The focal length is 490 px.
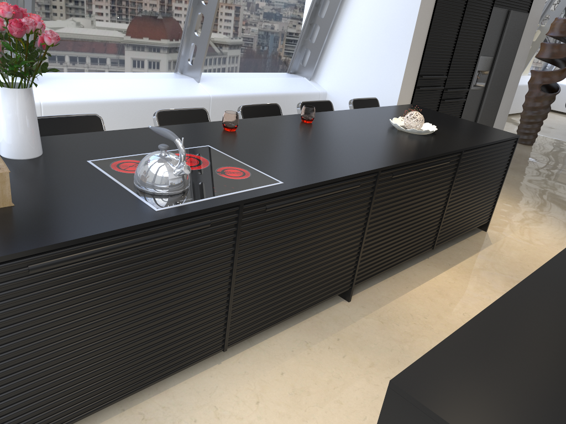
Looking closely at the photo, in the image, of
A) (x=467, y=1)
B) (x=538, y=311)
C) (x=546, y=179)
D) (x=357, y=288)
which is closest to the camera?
(x=538, y=311)

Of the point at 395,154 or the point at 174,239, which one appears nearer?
the point at 174,239

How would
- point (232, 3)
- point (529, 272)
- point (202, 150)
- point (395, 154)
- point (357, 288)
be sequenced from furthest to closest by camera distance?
point (232, 3) > point (529, 272) > point (357, 288) > point (395, 154) > point (202, 150)

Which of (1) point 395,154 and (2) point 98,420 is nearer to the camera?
(2) point 98,420

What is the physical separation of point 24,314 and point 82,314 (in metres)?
0.19

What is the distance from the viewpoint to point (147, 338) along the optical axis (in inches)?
73.9

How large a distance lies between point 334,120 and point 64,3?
7.65ft

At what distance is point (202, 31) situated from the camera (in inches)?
180

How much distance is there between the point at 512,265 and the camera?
145 inches

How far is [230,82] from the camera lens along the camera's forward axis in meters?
5.04

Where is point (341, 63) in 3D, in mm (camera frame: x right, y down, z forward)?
(660, -1679, 5546)

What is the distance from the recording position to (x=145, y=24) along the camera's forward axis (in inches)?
173

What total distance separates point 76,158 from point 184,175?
540 mm

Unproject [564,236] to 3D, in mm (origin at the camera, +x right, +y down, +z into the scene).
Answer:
(2500, 218, 4351)

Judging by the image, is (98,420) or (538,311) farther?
(98,420)

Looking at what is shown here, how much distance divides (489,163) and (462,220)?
466mm

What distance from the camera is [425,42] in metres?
5.02

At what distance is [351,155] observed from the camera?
2.72m

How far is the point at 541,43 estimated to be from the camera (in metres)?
7.07

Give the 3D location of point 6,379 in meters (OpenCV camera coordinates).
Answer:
(-0.86, 0.52, 1.52)

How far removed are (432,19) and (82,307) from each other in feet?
14.9

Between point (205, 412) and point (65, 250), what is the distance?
962 mm

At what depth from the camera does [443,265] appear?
11.6 feet
